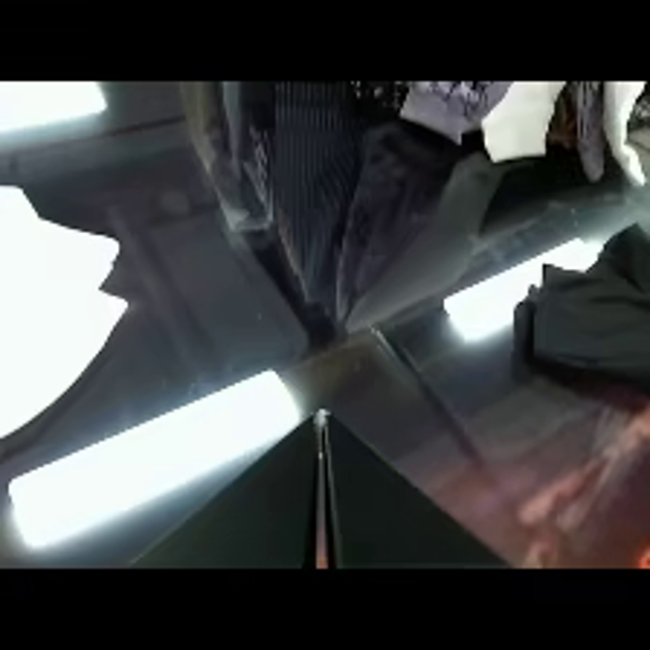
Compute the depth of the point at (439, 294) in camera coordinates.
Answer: 749 millimetres.
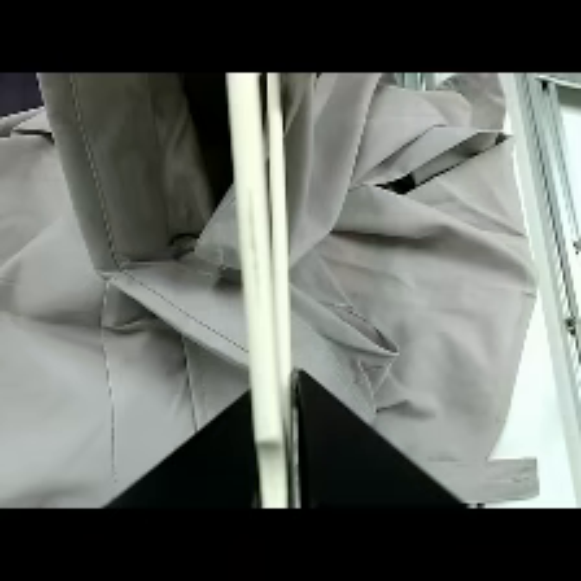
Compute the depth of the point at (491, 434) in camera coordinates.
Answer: 357 millimetres.
